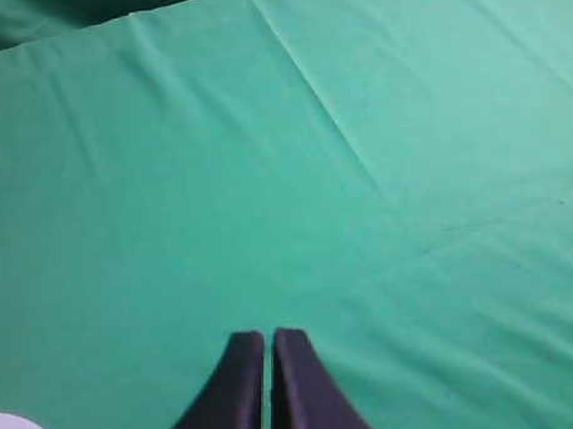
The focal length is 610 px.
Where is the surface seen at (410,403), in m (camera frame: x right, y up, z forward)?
(0.087, -0.133, 0.438)

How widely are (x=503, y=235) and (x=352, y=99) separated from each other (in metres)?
0.191

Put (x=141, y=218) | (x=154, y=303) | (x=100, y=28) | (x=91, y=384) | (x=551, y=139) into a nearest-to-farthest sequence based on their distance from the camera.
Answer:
(x=91, y=384) < (x=154, y=303) < (x=141, y=218) < (x=551, y=139) < (x=100, y=28)

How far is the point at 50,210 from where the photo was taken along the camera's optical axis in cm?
51.4

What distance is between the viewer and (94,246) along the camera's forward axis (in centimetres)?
49.7

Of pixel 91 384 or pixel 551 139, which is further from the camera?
pixel 551 139

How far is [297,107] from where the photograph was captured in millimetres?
589

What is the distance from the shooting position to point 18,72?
1.967ft

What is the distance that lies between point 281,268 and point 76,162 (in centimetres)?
21.0

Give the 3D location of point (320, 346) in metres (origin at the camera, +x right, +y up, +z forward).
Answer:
(0.025, -0.098, 0.458)

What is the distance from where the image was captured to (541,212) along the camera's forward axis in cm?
53.2

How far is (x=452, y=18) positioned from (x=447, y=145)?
0.180 meters

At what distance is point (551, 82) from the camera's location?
61.9 cm

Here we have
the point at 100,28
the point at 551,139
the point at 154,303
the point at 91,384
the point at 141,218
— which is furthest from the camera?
the point at 100,28

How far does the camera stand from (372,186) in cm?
54.1

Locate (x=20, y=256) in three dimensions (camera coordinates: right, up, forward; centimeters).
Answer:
(-21.5, -3.4, 48.9)

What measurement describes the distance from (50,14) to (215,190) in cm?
28.8

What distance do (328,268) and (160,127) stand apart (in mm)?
210

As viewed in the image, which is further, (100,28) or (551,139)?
(100,28)

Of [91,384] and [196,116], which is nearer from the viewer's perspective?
[91,384]

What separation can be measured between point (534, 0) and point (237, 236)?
440mm

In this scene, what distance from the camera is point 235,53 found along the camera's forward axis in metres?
0.628

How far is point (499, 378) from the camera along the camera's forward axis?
451 millimetres
